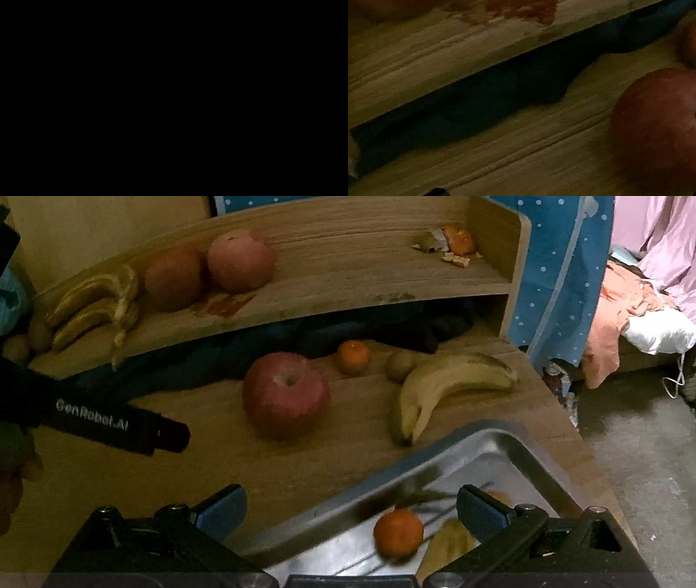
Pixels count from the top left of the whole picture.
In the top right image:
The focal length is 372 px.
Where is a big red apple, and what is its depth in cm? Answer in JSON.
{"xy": [675, 129], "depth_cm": 17.1}
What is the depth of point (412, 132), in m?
0.199
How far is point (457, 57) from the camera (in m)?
0.174
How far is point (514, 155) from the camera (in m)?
0.220
